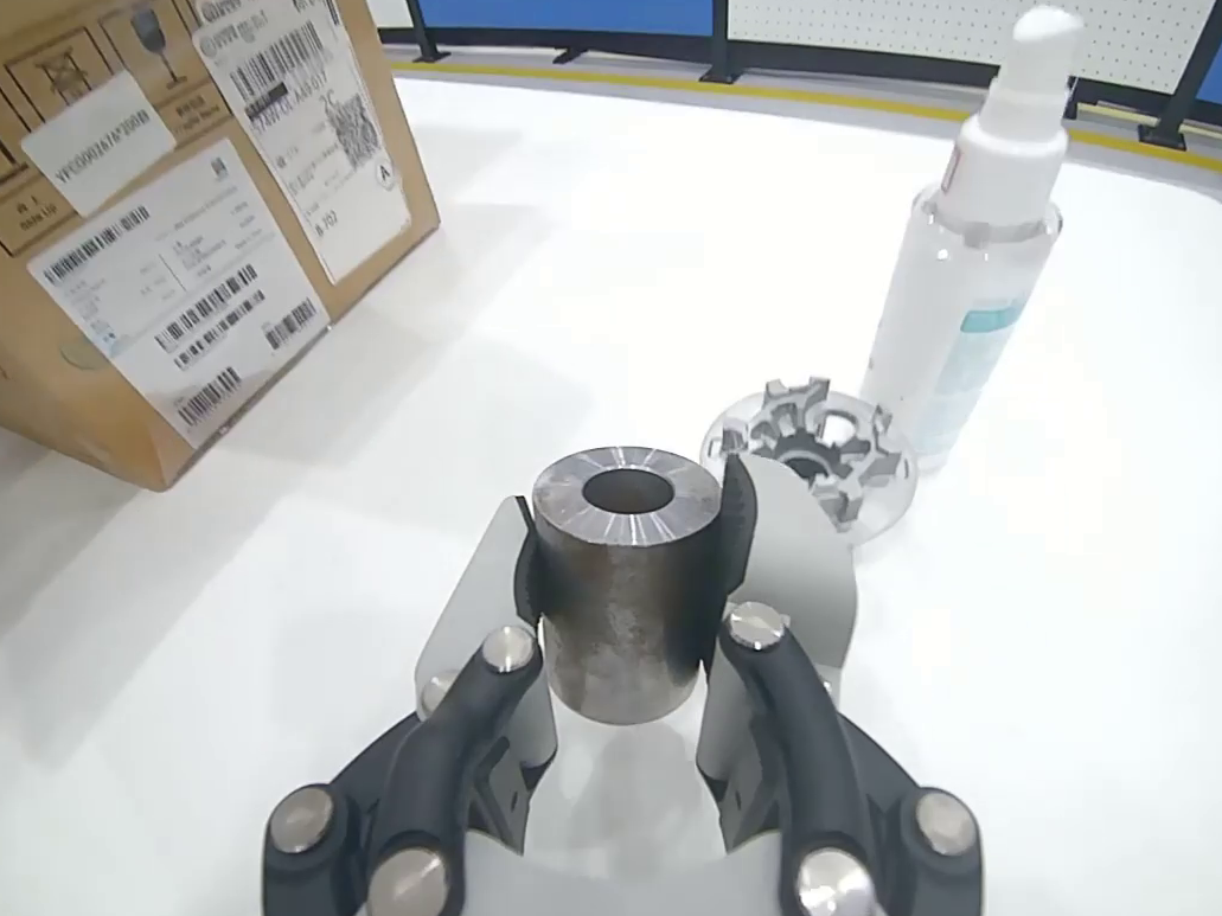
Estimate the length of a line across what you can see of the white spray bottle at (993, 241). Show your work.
Actual size ≈ 3.7 cm
Edges: (915, 205), (1042, 265)
Size in pixels = √((1042 - 915)² + (265 - 205)²) = 140 px
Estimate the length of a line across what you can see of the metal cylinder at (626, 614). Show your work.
Actual size ≈ 5.7 cm
Edges: (625, 447), (628, 723)
Size in pixels = √((628 - 625)² + (723 - 447)²) = 276 px
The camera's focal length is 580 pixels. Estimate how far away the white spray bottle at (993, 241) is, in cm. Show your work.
Distance = focal length × actual size / size in pixels = 580 × 3.7 / 140 = 15.3 cm
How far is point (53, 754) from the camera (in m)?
0.180
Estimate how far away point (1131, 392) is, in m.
0.231
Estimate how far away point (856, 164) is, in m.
0.365
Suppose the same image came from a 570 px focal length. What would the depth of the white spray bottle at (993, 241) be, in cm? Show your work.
Distance = focal length × actual size / size in pixels = 570 × 3.7 / 140 = 15.1 cm
